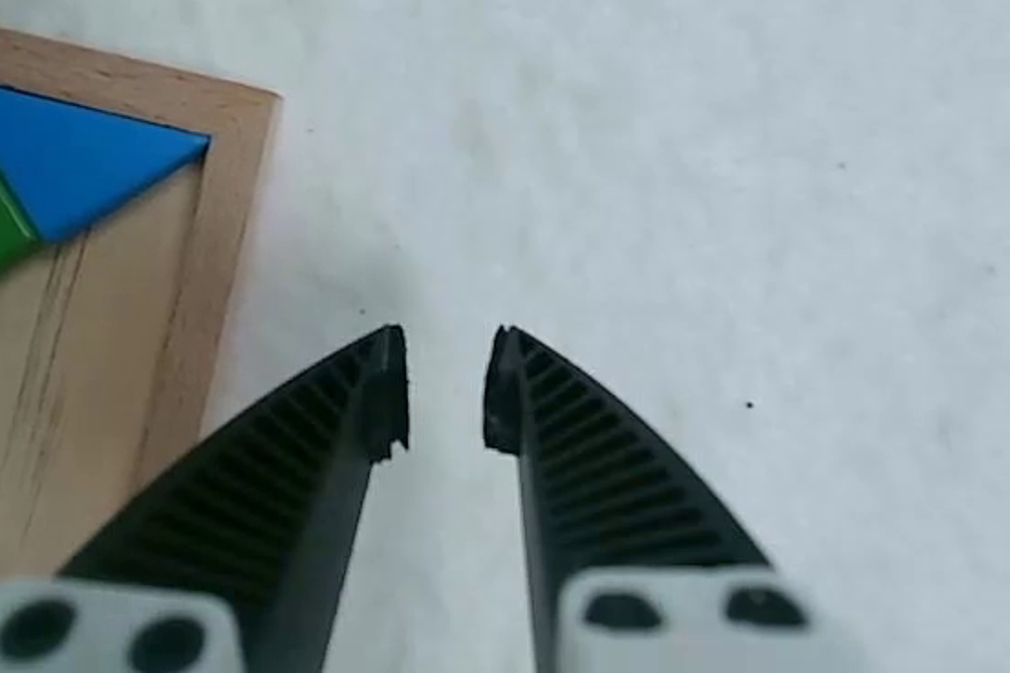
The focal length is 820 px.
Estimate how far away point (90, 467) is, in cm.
15.1
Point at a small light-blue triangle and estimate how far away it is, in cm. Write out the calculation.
Position in the image: (72, 161)
Edges: (46, 240), (77, 107)
Size in pixels = sqrt((77 - 46)^2 + (240 - 107)^2) = 137 px
True size ≈ 2.4 cm
Distance = focal length * true size / size in pixels = 820 * 2.4 / 137 = 14.4 cm
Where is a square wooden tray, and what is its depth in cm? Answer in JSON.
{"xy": [8, 425], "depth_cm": 15.2}
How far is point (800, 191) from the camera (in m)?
0.150
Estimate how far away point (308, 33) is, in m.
0.150
